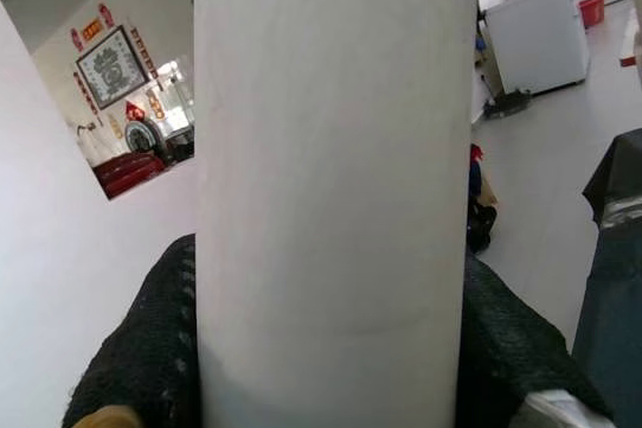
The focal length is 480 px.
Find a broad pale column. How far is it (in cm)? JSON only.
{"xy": [335, 52], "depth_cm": 5.2}
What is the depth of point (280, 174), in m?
0.054
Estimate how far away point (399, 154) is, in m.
0.054
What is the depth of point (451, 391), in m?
0.061
